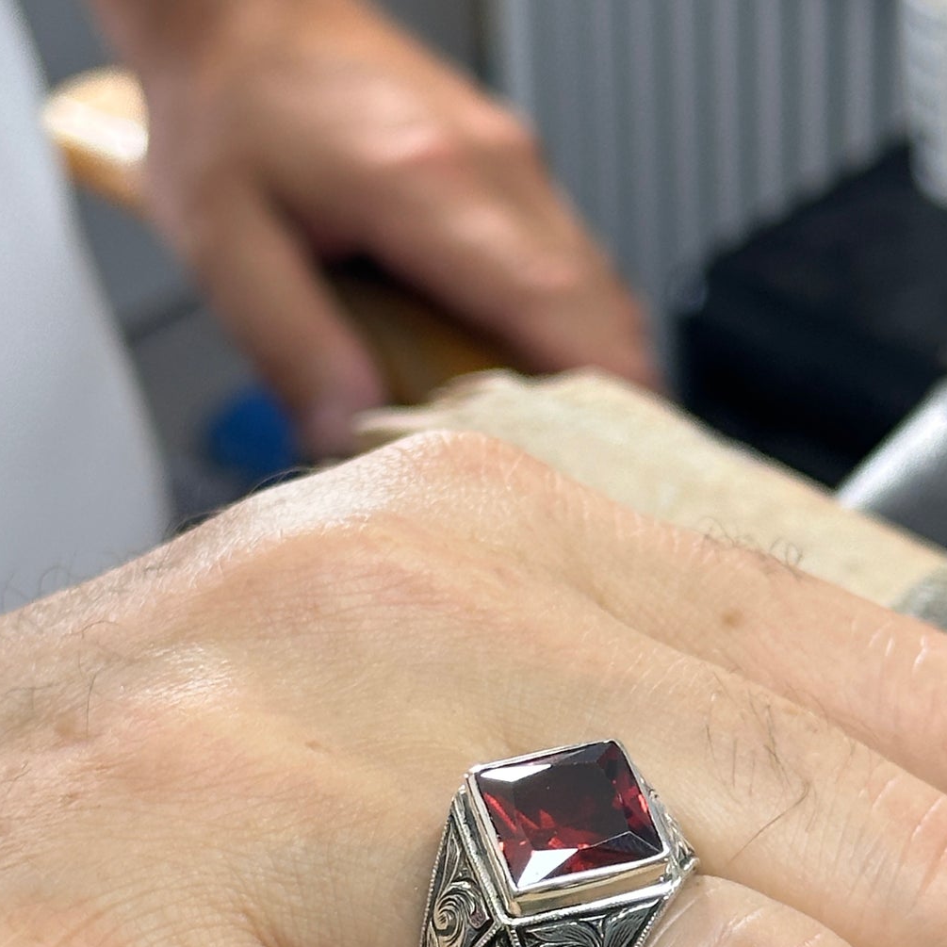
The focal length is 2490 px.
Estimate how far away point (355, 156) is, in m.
0.557
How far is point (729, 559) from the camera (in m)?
0.366
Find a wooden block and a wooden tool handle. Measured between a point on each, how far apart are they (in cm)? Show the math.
Wooden block: at (673, 474), depth ≈ 44.6 cm
Wooden tool handle: at (362, 287), depth ≈ 57.7 cm
Gap across the image ≈ 8.3 cm
Depth gap = 57.7 - 44.6 = 13.1 cm
Straight-line distance = sqrt(gap across the image^2 + depth gap^2) = sqrt(8.3^2 + 13.1^2) = 15.5 cm
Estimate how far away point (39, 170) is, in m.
0.548
